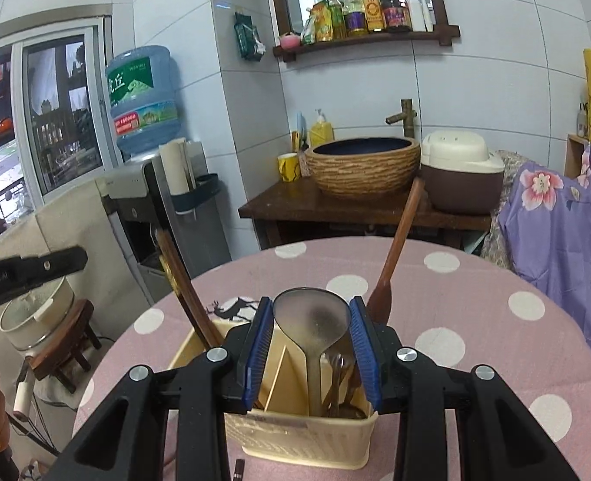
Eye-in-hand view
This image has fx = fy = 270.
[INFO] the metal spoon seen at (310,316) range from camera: 5.0 inches
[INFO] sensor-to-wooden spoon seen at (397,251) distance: 6.0 inches
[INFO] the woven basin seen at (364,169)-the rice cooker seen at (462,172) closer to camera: the rice cooker
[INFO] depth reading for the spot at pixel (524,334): 10.0 inches
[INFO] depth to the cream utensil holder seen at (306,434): 5.3 inches
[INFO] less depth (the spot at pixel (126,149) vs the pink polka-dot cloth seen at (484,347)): the pink polka-dot cloth seen at (484,347)
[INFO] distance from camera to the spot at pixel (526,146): 28.5 inches
